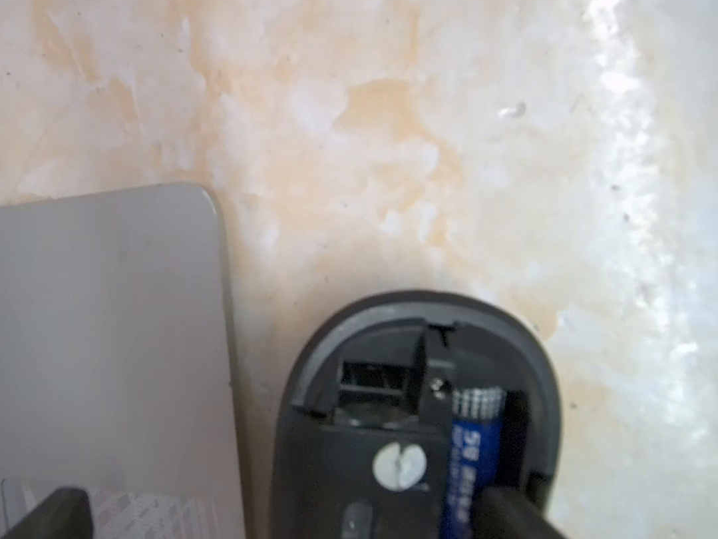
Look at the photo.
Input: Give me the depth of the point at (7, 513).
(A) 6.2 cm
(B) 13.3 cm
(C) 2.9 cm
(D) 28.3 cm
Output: B
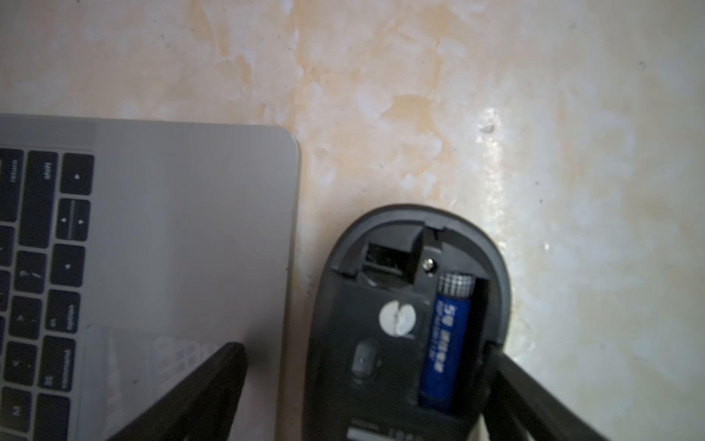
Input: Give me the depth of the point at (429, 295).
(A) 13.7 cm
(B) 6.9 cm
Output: B
